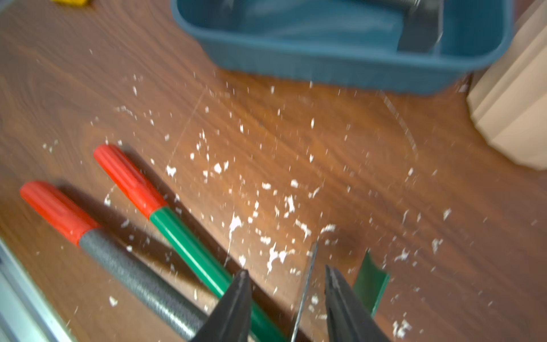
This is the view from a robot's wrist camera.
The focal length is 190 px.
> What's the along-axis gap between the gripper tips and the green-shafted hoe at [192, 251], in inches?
3.2 in
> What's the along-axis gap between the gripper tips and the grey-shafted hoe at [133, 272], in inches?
2.3 in
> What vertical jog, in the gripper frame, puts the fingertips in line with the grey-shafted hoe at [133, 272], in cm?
Down: 7.2 cm
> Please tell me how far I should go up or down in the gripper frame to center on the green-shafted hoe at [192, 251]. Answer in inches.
Down: 2.7 in
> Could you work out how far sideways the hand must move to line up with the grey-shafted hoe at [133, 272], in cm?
Left: 14.7 cm
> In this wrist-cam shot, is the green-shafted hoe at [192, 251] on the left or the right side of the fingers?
Left
